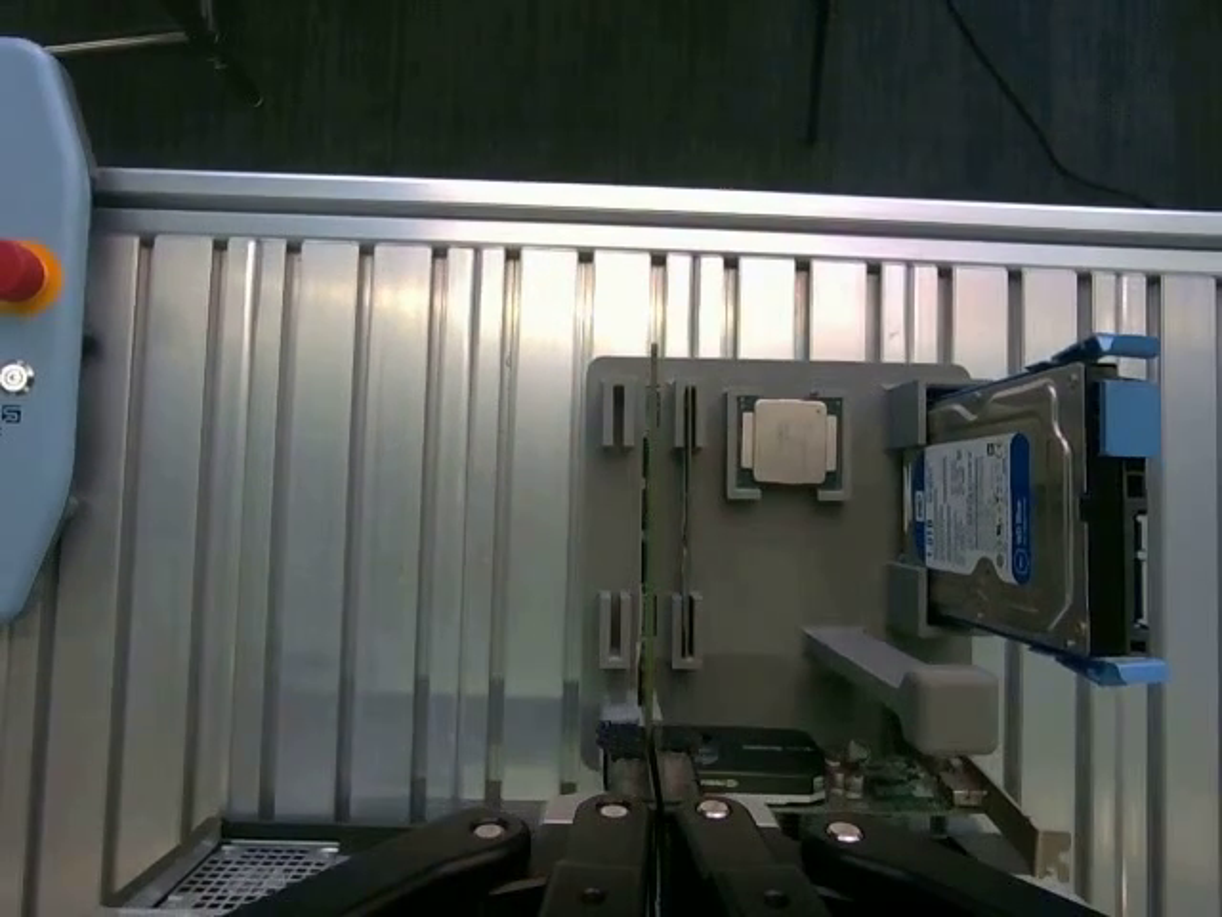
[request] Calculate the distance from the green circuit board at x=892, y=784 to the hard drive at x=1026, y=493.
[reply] roughly 144 millimeters
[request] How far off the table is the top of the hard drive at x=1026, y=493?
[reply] roughly 162 millimeters
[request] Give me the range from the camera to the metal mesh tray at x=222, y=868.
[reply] roughly 358 millimeters
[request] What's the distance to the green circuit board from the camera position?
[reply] roughly 333 millimeters
